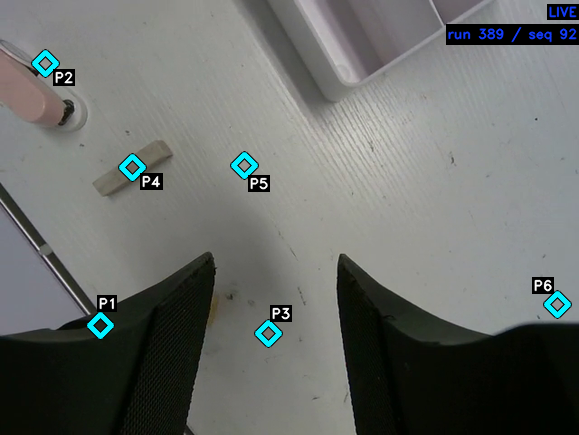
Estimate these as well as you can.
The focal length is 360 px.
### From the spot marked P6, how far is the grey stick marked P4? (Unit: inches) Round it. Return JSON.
{"answer_in": 14}

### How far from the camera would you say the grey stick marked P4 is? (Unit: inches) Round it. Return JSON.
{"answer_in": 9}

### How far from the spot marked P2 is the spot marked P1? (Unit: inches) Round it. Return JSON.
{"answer_in": 10}

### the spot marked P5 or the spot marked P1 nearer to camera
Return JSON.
{"answer": "spot marked P1"}

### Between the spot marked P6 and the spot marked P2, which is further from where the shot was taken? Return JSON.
{"answer": "spot marked P6"}

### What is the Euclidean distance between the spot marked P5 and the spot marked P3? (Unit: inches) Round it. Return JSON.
{"answer_in": 5}

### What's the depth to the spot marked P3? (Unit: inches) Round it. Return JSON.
{"answer_in": 11}

